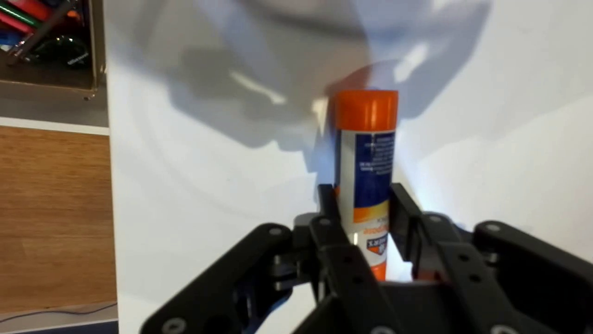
Operator: How far does point (11, 214) lie from the point of view of this shot?
Robot: 998 mm
Operator: Camera distance of the glue stick at pixel (370, 157)?
Robot: 148 mm
Operator: Figure out whether point (350, 269) or point (524, 109) is nearer the camera.
Robot: point (350, 269)
Operator: Depth estimate for point (291, 261), please.
Robot: 118 mm
